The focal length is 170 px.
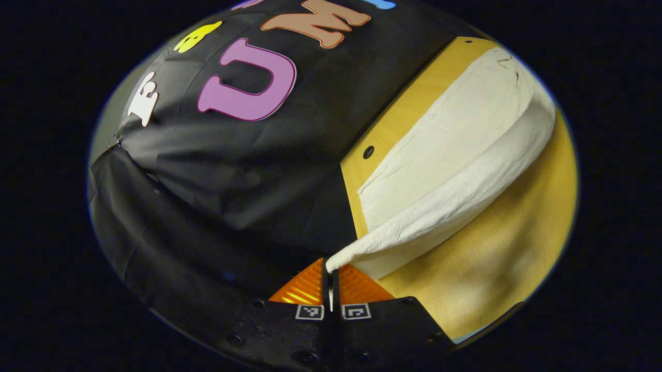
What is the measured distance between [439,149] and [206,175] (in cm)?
80.1

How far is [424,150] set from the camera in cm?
31.0

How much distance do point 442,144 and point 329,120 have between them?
1.342 ft

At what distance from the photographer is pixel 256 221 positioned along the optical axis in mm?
727

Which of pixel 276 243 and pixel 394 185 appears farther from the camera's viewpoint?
pixel 276 243

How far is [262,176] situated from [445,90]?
0.73 metres

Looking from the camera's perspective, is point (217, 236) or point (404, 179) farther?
point (217, 236)

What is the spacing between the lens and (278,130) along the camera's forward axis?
532 millimetres

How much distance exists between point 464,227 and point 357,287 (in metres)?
0.20

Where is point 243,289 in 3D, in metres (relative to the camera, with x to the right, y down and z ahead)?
(-0.348, 0.457, 0.478)

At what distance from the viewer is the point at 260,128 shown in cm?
51.1

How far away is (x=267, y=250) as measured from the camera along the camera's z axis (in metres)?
0.74

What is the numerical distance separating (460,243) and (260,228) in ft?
2.62

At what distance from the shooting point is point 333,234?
88.1 centimetres

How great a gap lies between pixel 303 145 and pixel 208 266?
67.5cm

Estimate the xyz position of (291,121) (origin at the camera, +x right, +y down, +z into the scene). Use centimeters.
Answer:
(-13.5, -26.8, 52.3)

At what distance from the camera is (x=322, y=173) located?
70.3 cm

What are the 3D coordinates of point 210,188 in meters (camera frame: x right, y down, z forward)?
(-0.529, -0.002, 0.591)

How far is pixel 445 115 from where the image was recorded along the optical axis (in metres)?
0.28

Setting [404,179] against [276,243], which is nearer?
[404,179]

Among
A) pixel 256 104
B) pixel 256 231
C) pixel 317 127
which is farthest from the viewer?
pixel 256 231

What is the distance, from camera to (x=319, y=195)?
0.75 metres

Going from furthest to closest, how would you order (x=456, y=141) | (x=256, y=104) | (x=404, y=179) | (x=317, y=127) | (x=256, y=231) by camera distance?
(x=256, y=231) > (x=317, y=127) > (x=256, y=104) > (x=404, y=179) > (x=456, y=141)
